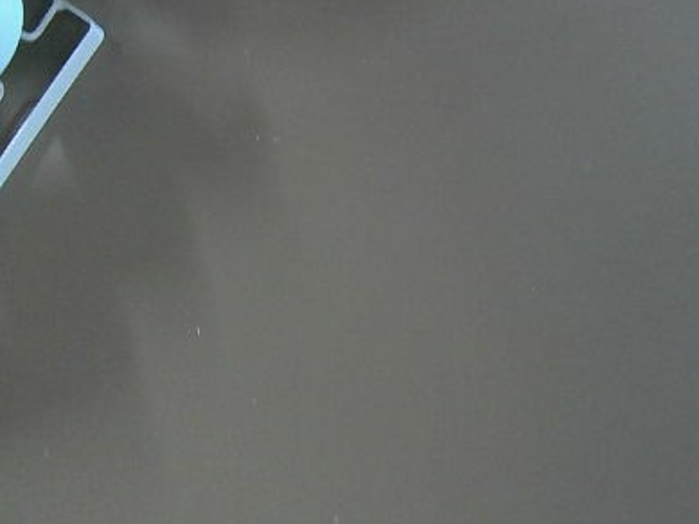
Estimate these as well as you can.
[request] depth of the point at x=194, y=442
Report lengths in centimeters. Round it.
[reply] 46 cm.
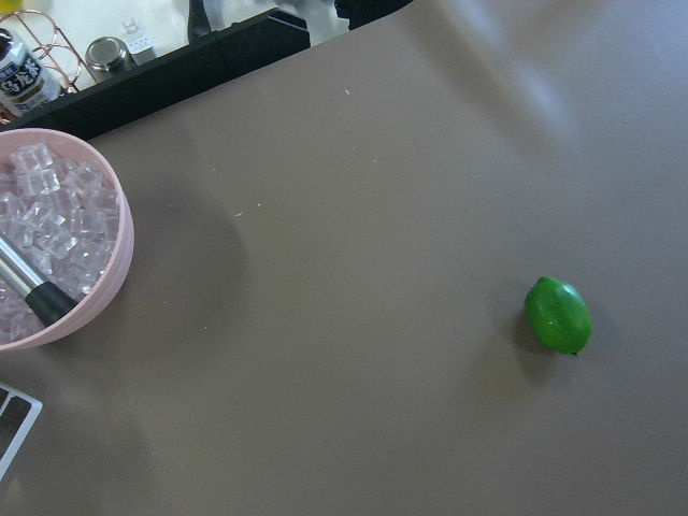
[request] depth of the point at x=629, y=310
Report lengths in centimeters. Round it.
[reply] 48 cm.
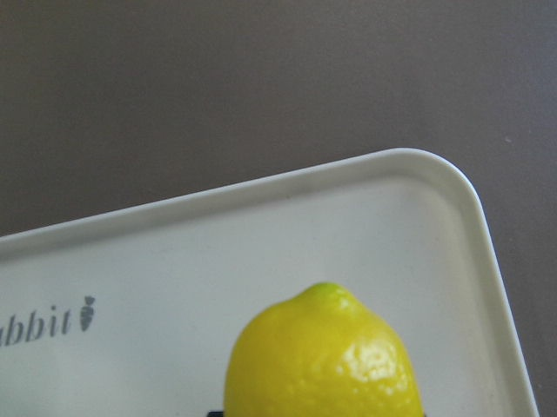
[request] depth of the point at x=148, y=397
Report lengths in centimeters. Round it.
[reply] 20 cm.
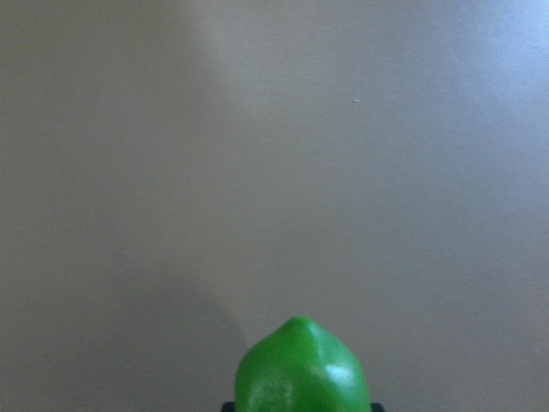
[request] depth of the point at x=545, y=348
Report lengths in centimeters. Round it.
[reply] 22 cm.
